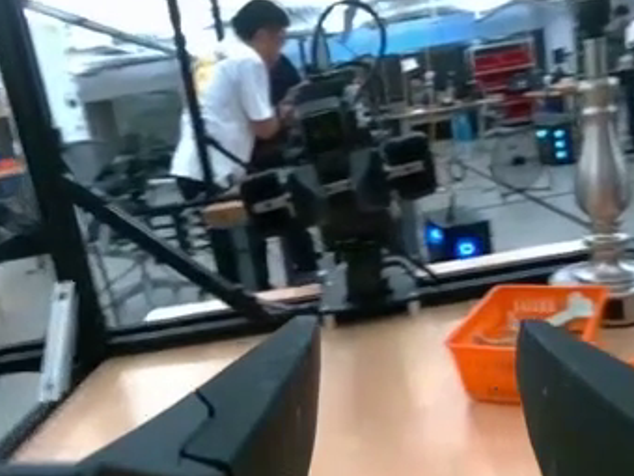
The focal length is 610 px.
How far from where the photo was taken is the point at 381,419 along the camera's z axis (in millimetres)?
513

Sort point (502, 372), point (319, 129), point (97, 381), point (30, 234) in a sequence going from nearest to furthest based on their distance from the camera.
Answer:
point (502, 372) → point (319, 129) → point (97, 381) → point (30, 234)

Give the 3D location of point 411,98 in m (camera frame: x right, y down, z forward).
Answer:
(0.703, -1.033, 4.465)

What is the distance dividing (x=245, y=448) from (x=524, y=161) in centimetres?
477.2

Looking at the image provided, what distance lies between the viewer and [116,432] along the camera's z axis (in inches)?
23.18

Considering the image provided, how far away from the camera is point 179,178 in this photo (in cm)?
235.1

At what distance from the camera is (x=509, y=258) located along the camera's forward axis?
826mm

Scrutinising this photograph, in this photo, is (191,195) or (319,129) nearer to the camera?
(319,129)

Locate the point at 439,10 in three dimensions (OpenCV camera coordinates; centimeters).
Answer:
(90.0, -166.5, 440.0)

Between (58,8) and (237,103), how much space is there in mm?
2764

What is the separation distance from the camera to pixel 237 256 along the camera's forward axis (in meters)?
2.183

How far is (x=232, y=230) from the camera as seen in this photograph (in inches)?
84.60

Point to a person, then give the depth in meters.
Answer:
[241,77], 2.176 meters

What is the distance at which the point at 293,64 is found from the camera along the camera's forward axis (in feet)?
7.638

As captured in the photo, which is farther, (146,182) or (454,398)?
(146,182)

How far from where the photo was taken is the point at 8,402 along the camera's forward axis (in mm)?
712

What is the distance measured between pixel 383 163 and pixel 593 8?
0.254 metres

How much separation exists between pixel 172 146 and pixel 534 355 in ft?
8.030
